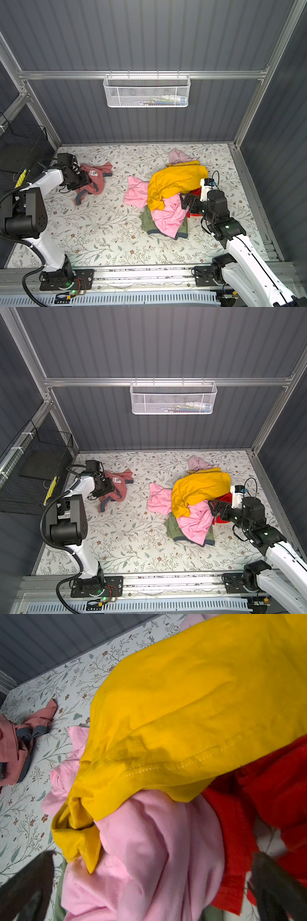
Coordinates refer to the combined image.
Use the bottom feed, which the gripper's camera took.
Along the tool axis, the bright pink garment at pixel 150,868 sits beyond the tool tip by 2.2 cm.
